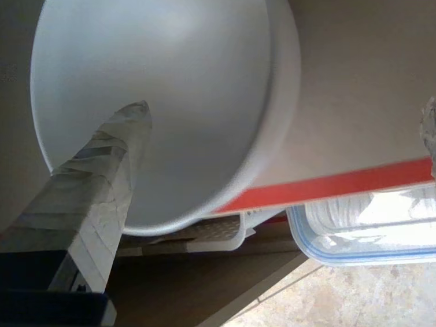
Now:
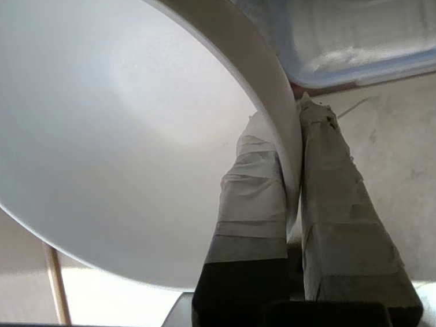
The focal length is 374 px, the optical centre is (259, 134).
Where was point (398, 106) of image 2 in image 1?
hidden
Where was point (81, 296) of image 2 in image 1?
out of view
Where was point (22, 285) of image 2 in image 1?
out of view
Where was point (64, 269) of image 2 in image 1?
out of view
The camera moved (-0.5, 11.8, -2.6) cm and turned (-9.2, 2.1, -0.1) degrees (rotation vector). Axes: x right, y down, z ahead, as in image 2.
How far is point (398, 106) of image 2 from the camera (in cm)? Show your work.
Same point in image 1: hidden, so can't triangulate
Estimated depth ≈ 64.6 cm
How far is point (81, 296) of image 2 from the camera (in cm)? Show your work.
Same point in image 1: out of view, so can't triangulate
Estimated depth ≈ 112.3 cm
